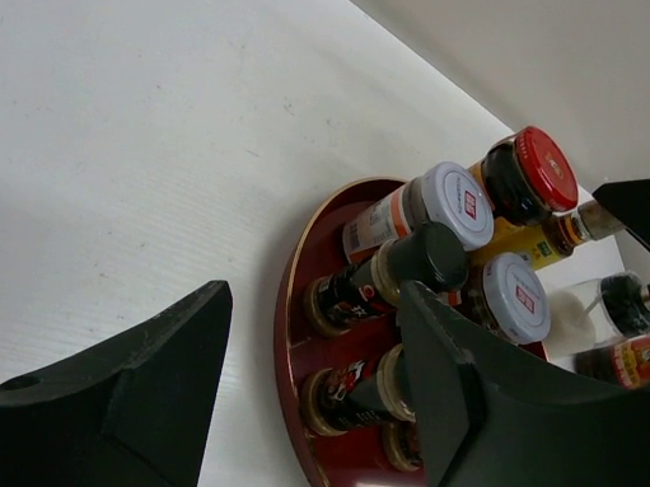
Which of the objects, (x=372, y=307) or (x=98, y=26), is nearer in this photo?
(x=372, y=307)

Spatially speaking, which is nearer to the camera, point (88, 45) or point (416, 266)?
point (416, 266)

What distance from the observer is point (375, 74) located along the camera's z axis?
514 mm

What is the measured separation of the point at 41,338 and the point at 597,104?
2.449ft

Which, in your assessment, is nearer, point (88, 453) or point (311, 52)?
point (88, 453)

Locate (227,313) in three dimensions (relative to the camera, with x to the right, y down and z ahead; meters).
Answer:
(-0.030, 0.021, 0.150)

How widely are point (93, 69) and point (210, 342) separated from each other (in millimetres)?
238

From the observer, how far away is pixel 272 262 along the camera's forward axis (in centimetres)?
32.8

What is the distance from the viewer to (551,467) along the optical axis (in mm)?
54

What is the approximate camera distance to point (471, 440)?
0.077 meters

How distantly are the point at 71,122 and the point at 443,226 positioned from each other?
0.701ft

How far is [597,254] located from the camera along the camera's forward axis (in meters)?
0.738

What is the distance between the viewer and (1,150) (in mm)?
244

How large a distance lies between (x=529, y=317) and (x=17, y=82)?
1.082ft

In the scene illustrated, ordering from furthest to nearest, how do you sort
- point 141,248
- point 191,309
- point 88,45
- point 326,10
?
point 326,10, point 88,45, point 141,248, point 191,309

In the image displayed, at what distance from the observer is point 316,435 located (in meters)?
0.295

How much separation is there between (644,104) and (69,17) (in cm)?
73.3

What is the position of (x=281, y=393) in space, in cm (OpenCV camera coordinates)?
(-2.5, 8.6, 28.6)

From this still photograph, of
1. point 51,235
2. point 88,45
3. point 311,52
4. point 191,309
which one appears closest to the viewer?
point 191,309

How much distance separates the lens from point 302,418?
29.1cm

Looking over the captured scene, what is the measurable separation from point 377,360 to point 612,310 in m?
0.291

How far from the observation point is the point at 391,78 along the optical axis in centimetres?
53.2

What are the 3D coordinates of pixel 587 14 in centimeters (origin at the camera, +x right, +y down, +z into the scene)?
(31.4, -27.4, 58.2)
